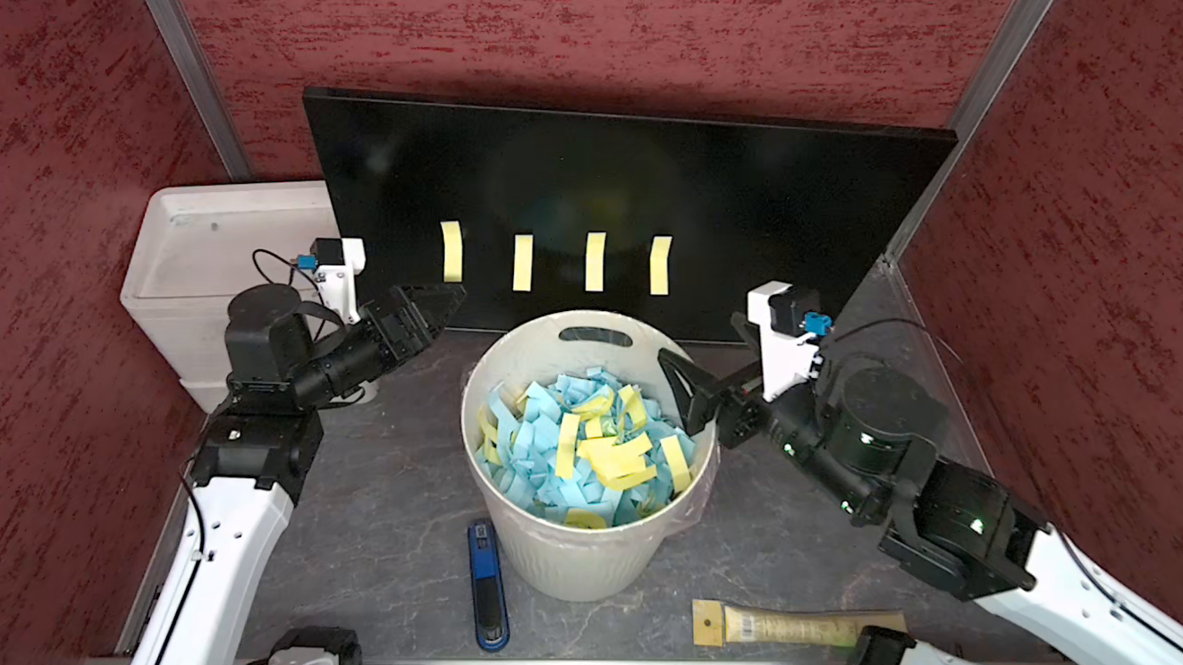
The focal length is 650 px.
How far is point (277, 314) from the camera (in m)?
0.52
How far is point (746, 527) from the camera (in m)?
0.89
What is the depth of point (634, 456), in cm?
70.9
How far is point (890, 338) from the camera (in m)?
1.10
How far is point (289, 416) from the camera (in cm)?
55.4
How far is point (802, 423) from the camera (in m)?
0.57
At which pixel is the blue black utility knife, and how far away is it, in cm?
(485, 559), 83.0 cm
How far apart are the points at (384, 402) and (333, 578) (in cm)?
26.4
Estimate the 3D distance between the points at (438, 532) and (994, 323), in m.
0.89
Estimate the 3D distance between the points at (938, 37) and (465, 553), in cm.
100.3
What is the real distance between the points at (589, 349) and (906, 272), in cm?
80.0
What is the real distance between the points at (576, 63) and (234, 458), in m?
0.73
